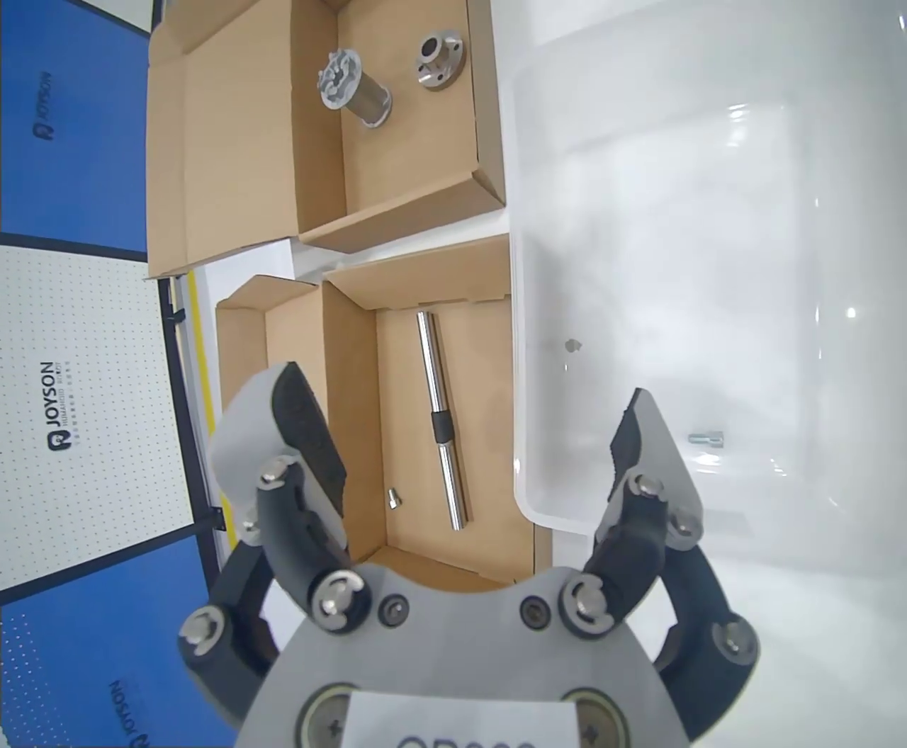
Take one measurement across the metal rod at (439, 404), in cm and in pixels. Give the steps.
Actual span ≈ 23.3 cm
Opposite edges: (425, 311), (458, 530)
Span in pixels = √((458 - 425)² + (530 - 311)²) = 221 px
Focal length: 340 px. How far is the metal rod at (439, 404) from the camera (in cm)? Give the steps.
Distance = focal length × actual span / span in pixels = 340 × 23.3 / 221 = 35.8 cm
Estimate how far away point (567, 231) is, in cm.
28.2
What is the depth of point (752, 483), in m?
0.23
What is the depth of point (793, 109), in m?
0.20
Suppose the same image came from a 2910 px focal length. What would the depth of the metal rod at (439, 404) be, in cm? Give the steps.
Distance = focal length × actual span / span in pixels = 2910 × 23.3 / 221 = 306.8 cm
